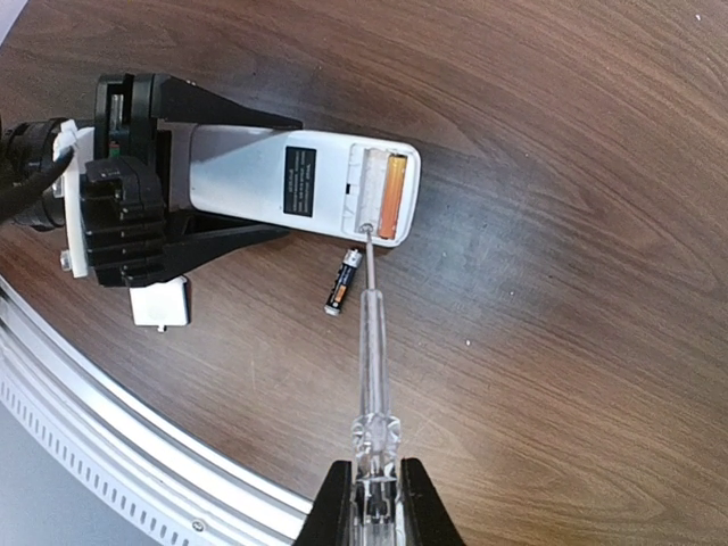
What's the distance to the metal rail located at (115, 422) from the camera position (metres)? 0.254 metres
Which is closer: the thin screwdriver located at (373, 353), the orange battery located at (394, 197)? the thin screwdriver
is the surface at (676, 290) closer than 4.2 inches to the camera no
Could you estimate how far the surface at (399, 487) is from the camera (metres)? 0.076 metres
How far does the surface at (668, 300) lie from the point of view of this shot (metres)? 0.229 metres
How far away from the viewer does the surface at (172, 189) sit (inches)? 8.1 inches
